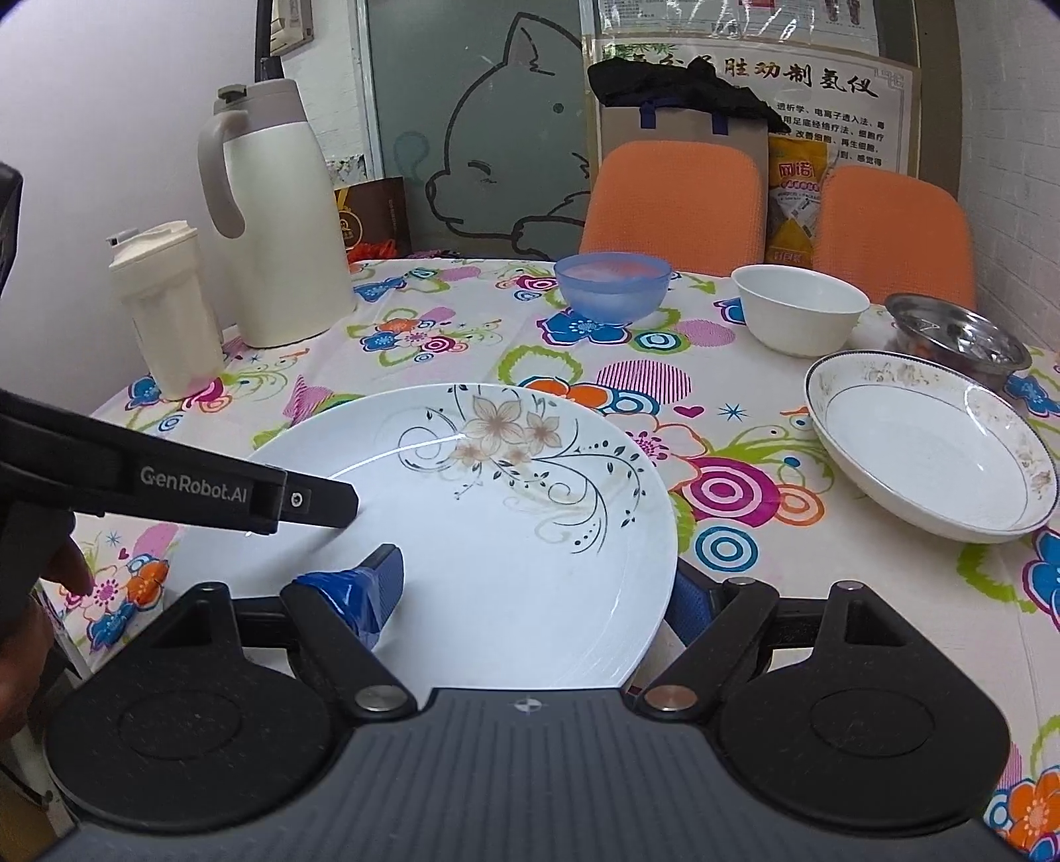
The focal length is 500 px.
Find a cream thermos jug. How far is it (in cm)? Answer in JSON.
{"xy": [279, 233], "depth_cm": 37.9}
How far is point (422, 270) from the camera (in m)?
0.598
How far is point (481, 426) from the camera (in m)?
0.202
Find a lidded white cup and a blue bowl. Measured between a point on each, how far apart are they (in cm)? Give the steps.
Lidded white cup: at (166, 312), depth ≈ 32.0 cm
Blue bowl: at (613, 286), depth ≈ 36.6 cm
Difference across the image ≈ 36.6 cm
Depth difference = 36.6 - 32.0 = 4.6 cm
Distance = √(difference across the image² + depth difference²) = √(36.6² + 4.6²) = 36.9 cm
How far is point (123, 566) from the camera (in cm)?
20.0
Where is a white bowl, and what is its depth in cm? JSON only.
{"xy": [799, 309], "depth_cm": 30.2}
